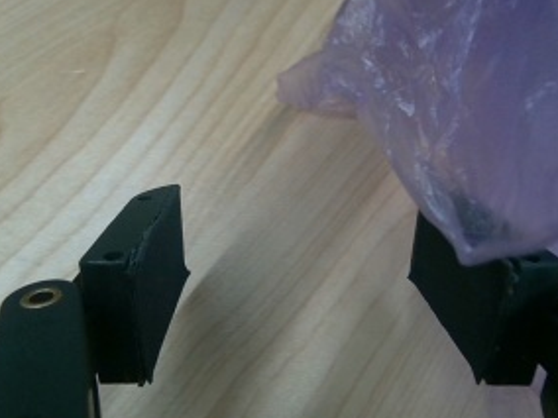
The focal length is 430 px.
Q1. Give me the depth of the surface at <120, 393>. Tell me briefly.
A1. I'd say 10.0 centimeters.

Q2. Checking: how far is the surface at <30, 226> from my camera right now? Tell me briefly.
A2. Estimated at 11.9 centimeters.

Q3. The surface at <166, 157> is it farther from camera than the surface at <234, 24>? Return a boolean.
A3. false

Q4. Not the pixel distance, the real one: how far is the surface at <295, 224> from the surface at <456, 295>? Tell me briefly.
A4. Best guess: 5.3 centimeters.

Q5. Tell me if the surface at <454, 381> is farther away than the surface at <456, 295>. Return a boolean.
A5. true

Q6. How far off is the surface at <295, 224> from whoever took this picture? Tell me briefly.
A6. Approximately 12.6 centimeters.

